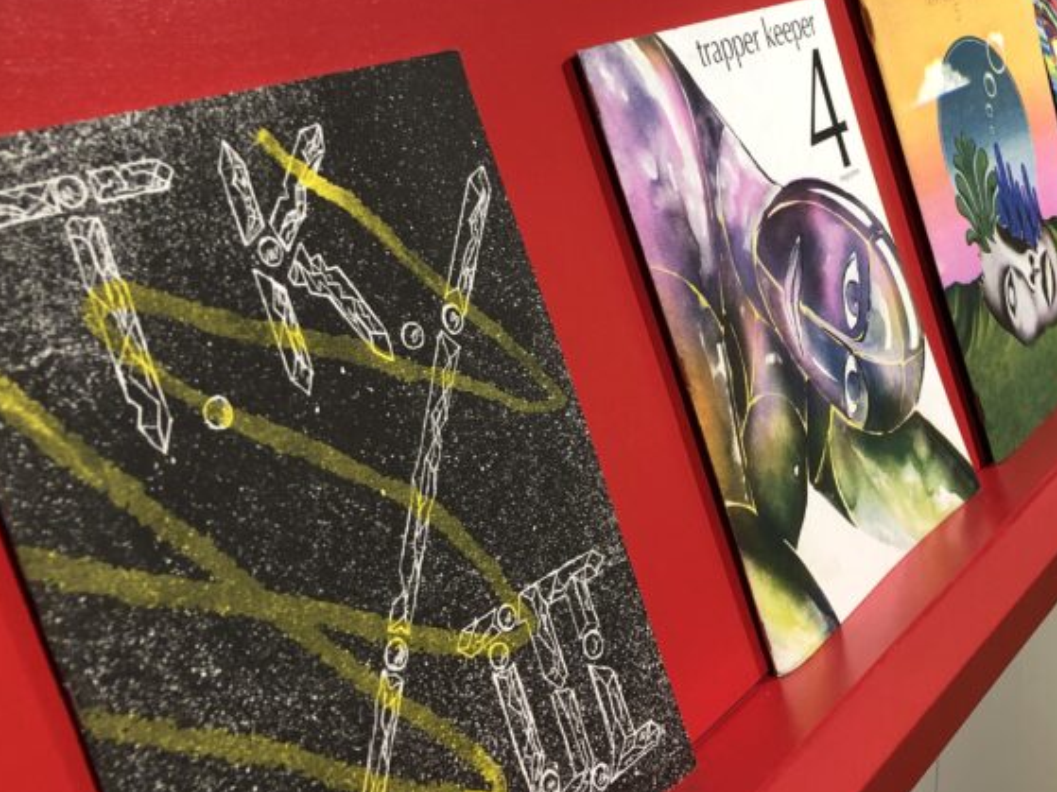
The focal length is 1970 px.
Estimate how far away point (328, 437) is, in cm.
68.9
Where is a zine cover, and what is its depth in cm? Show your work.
Pixel: (785, 307)
Edges: (710, 21), (855, 607)
Apparent size = √((855 - 710)² + (607 - 21)²) = 604 px
Real size ≈ 28.3 cm
Distance from the camera = focal length × real size / apparent size = 1970 × 28.3 / 604 = 92.3 cm
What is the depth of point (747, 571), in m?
0.869
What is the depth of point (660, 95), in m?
0.866
